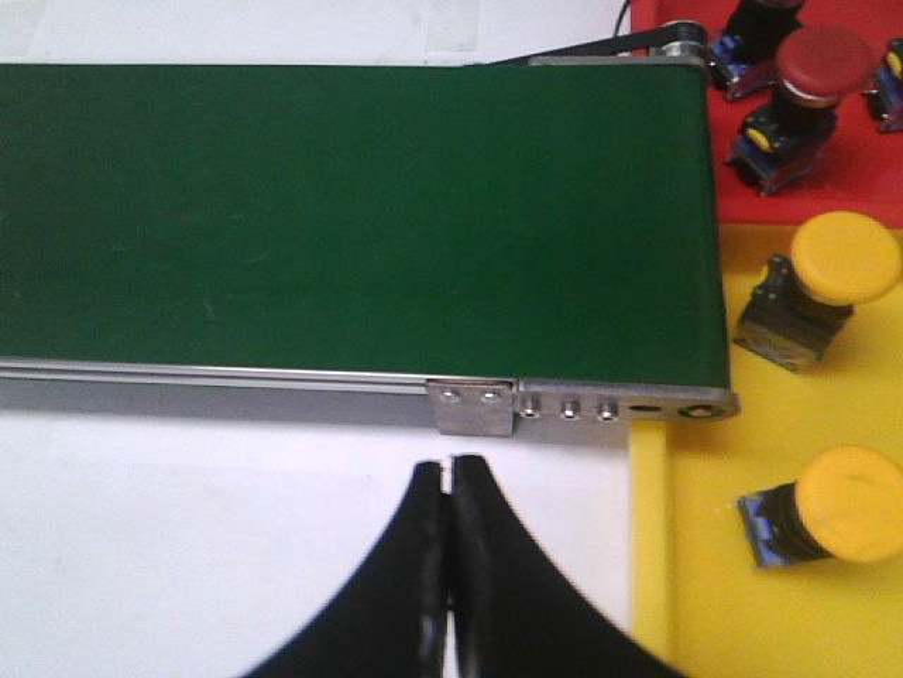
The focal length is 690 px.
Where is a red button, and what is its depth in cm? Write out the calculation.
Location: (823, 60)
Endpoints: (790, 34), (860, 86)
Span in pixels = √((860 − 790)² + (86 − 34)²) = 87 px
Real span ≈ 3.6 cm
Distance from the camera = focal length × real span ÷ span in pixels = 690 × 3.6 ÷ 87 = 28.6 cm
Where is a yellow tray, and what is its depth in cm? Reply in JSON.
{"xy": [723, 617], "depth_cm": 27.9}
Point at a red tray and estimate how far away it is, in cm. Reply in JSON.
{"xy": [857, 175], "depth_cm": 35.4}
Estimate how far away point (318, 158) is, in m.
0.300
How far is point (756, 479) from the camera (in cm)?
30.0
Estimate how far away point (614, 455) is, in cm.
31.0
